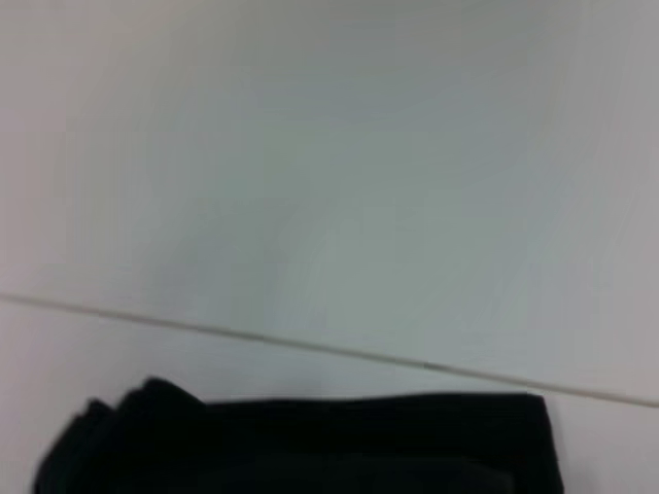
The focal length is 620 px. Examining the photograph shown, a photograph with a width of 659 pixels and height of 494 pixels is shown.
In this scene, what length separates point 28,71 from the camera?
2.052ft

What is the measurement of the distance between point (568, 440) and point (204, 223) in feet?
0.891

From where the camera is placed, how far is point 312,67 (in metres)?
0.569

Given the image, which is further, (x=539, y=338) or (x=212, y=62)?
(x=212, y=62)

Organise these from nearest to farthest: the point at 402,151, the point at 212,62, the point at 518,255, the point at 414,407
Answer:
the point at 414,407
the point at 518,255
the point at 402,151
the point at 212,62

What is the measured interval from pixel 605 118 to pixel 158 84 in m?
0.386

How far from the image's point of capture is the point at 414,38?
581 millimetres

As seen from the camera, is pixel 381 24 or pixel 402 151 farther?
pixel 381 24

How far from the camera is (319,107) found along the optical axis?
52.4 cm

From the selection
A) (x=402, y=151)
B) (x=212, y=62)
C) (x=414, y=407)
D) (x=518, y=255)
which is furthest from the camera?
(x=212, y=62)

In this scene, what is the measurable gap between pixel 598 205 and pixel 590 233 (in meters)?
0.027

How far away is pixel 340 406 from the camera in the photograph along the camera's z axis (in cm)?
33.4

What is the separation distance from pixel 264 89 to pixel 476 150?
0.203 m

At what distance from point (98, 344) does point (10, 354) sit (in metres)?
0.054

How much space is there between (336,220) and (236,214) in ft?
0.241

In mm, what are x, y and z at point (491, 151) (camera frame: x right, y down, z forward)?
(115, -72, 461)

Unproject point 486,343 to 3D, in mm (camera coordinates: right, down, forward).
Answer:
(85, 53, 352)

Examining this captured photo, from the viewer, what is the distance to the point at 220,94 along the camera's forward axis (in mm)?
556

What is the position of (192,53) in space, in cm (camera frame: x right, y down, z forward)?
(-14.0, -19.1, 61.2)

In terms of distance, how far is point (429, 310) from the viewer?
37.1 centimetres

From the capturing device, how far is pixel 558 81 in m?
0.509

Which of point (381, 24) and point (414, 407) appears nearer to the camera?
point (414, 407)

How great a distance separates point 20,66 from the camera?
636mm
